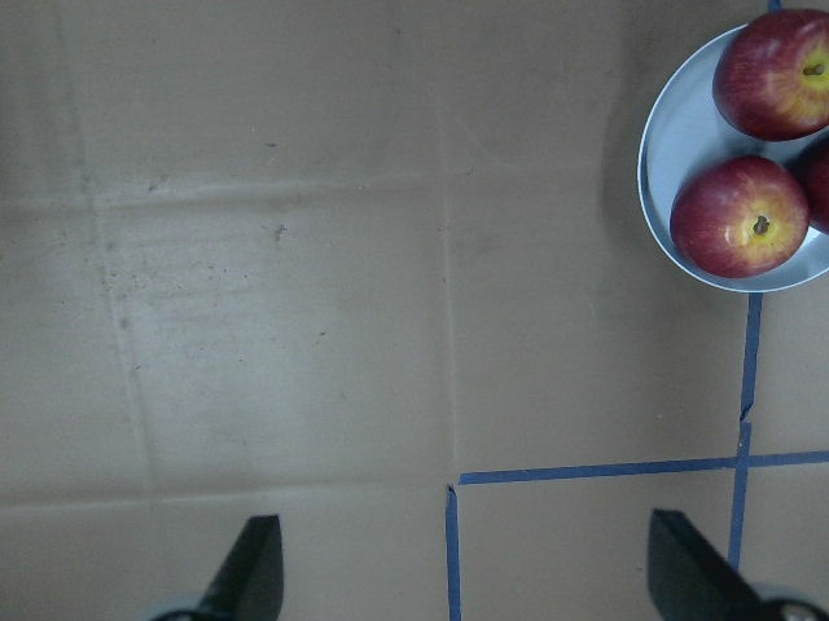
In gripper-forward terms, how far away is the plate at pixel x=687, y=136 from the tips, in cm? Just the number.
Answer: 27.8
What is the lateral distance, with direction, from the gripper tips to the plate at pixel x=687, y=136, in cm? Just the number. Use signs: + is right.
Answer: +17.4
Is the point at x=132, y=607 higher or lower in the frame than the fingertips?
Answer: lower
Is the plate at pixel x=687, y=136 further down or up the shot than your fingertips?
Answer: up
